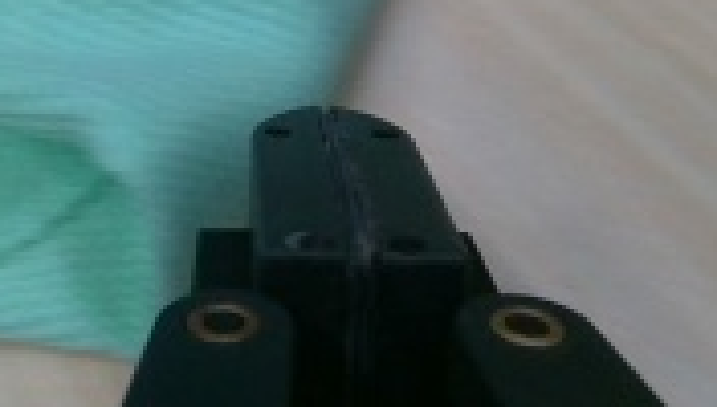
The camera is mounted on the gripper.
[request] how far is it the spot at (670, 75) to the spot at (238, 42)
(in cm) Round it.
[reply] ~7 centimetres.
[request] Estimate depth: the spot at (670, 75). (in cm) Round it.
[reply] ~15 centimetres.
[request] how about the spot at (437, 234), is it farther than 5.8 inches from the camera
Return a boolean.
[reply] False
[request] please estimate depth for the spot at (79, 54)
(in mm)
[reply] ~133 millimetres.
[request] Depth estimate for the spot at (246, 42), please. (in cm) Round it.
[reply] ~13 centimetres.
